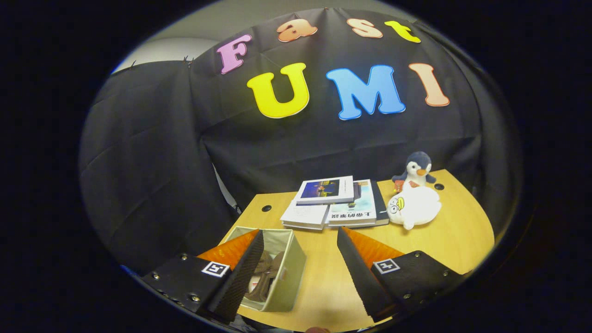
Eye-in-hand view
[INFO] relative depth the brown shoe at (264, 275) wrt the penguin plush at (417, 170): -8.7 cm
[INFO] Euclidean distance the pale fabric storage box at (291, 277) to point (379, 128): 78.3 cm
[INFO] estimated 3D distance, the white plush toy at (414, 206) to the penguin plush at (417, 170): 15.0 cm
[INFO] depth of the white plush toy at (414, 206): 37.0 cm
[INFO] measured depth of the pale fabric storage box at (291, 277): 28.3 cm
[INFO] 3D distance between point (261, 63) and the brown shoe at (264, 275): 107.0 cm
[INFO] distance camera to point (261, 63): 60.1 cm
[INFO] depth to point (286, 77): 62.6 cm
